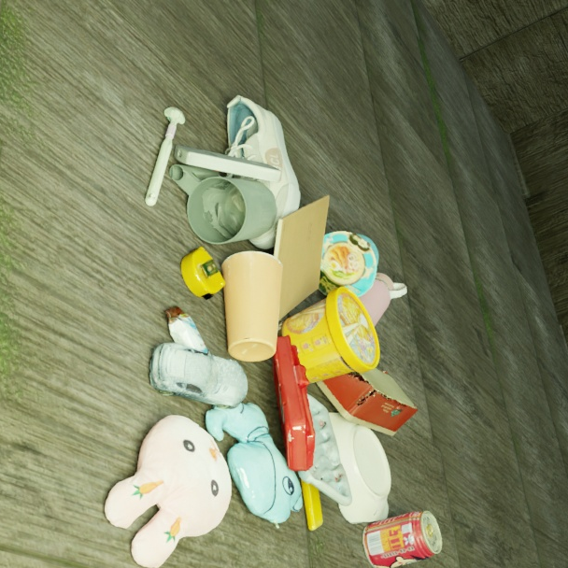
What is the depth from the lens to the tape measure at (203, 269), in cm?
103.8
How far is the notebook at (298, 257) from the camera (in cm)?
122.2
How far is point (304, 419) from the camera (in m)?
1.020
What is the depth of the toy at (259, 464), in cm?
97.5
